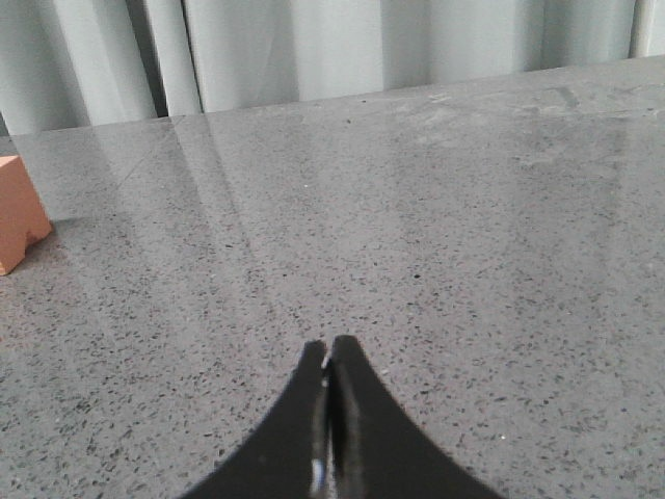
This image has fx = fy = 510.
how far apart the spot at <275, 428> and the spot at <663, 356>
[A] 19 cm
[B] 32 cm
[C] 53 cm
[D] 11 cm
=> A
How far apart are the spot at <300, 301> and the spot at <573, 281> in real space, point to point?
[A] 14 cm
[B] 27 cm
=> A
camera to the spot at <573, 281> distance pls
[A] 25 cm
[B] 50 cm
=> A
How far back from the lens is the spot at <663, 356>?
[A] 10 cm
[B] 5 cm
[C] 2 cm
[D] 20 cm
=> D
Please compare the spot at <275, 428> and the spot at <28, 474> and say which is nearer to the camera.
[A] the spot at <28, 474>
[B] the spot at <275, 428>
=> B
Along the viewing direction, how far away is the spot at <300, 301>?
[A] 13 cm
[B] 27 cm
=> B
